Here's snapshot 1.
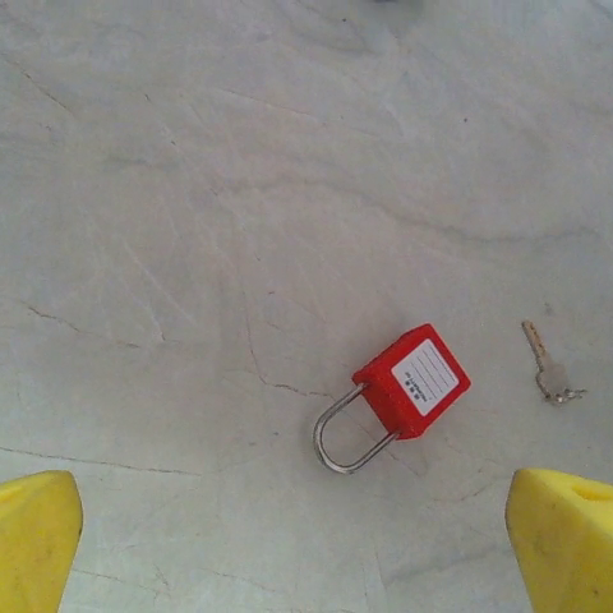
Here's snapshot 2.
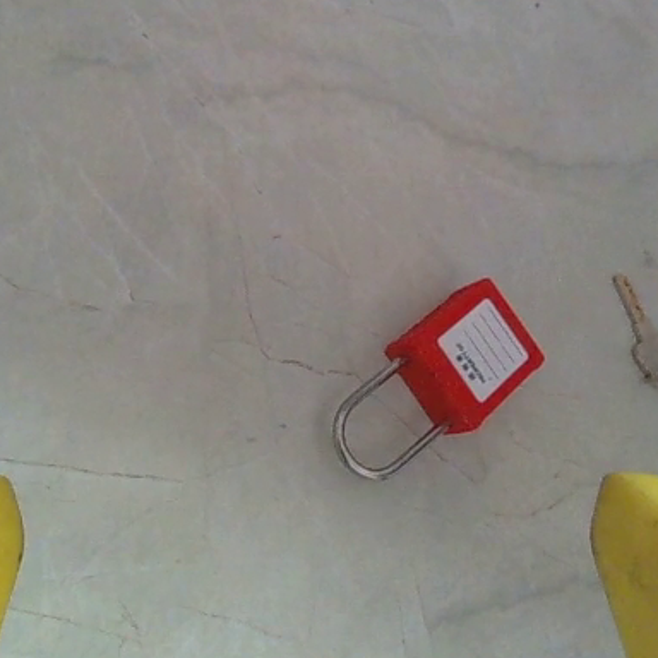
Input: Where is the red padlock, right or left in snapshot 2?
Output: Right.
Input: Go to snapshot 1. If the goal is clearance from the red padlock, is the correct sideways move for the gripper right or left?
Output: Left.
